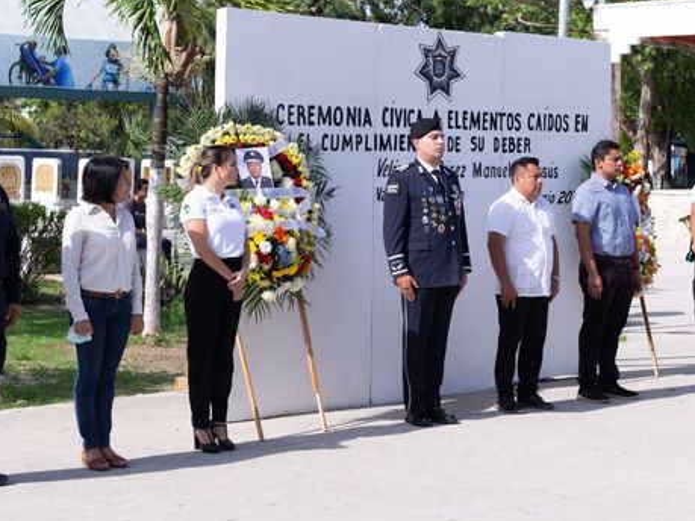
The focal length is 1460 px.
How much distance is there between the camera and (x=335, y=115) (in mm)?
10367

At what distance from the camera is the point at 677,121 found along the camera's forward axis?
51.6m

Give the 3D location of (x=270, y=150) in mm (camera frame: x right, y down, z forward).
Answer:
(-501, -713, 9507)

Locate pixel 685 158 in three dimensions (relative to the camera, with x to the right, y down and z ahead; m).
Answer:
(14.78, -4.47, 63.47)

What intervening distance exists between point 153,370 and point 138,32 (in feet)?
11.2

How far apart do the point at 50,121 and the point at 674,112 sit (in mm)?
22353

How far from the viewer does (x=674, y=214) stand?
104ft

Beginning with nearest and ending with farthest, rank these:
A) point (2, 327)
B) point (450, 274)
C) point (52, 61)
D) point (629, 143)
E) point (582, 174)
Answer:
point (2, 327), point (450, 274), point (582, 174), point (52, 61), point (629, 143)

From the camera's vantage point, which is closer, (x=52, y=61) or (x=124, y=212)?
(x=124, y=212)

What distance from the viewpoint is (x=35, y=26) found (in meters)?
14.0

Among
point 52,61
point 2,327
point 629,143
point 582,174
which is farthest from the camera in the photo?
point 629,143

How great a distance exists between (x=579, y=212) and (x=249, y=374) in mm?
2985

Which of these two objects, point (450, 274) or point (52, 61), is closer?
point (450, 274)

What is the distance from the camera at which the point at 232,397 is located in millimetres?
9830

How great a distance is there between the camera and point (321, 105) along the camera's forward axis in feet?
33.7

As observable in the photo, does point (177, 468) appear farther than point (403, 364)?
No

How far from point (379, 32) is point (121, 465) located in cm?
399

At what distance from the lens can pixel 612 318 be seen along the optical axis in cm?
1111

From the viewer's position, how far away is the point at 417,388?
31.9 feet

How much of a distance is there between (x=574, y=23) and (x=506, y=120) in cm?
3352

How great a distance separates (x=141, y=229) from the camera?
17.1 metres

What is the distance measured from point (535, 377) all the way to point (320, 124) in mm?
2371

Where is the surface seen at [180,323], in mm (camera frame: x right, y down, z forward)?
(-1848, 696, 16354)
